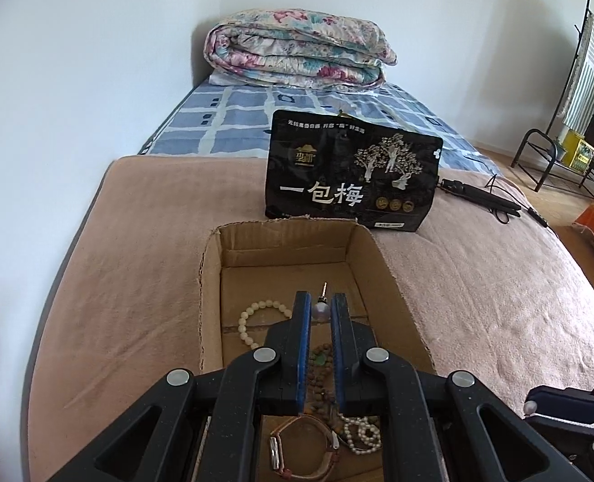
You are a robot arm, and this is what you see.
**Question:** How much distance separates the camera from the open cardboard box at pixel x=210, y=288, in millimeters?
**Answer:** around 249mm

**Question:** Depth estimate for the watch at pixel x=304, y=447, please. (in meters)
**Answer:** around 0.186m

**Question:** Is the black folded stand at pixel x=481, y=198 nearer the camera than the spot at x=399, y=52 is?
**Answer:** yes

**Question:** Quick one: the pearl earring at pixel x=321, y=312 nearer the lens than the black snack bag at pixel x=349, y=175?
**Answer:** yes

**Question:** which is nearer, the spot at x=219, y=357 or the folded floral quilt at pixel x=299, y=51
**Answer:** the spot at x=219, y=357

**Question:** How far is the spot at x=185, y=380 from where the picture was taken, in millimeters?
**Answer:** around 69mm

